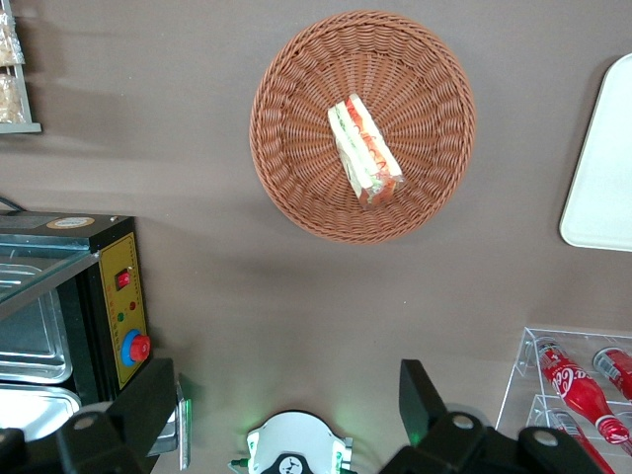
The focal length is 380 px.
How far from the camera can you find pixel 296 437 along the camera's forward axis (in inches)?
25.96

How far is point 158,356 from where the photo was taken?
703 mm

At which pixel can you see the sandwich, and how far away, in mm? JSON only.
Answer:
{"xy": [362, 148], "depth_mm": 460}

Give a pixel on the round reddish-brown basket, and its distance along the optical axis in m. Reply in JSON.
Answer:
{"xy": [296, 178], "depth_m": 0.566}

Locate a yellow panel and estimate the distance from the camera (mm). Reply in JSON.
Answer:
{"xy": [123, 316], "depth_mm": 587}

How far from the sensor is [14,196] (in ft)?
2.026

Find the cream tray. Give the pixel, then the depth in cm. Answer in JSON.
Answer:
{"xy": [604, 168], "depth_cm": 54.2}

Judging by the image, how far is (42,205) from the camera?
0.620 metres

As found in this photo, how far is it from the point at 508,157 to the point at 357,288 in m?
0.300

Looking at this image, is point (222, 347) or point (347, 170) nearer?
point (347, 170)

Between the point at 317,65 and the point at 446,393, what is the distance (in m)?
0.588

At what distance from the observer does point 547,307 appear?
62.1cm

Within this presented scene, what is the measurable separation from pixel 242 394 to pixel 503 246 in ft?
1.733

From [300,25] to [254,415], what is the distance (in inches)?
26.35

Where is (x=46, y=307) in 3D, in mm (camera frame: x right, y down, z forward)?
(-400, 96, 560)

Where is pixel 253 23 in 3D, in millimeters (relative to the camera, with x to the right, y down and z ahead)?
(-88, -297, 515)

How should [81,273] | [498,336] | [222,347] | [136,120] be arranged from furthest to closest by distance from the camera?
1. [222,347]
2. [498,336]
3. [136,120]
4. [81,273]

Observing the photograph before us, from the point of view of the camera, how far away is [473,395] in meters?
0.686

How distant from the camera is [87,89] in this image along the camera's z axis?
21.93 inches

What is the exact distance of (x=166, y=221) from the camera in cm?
61.6

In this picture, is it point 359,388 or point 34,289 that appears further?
point 359,388
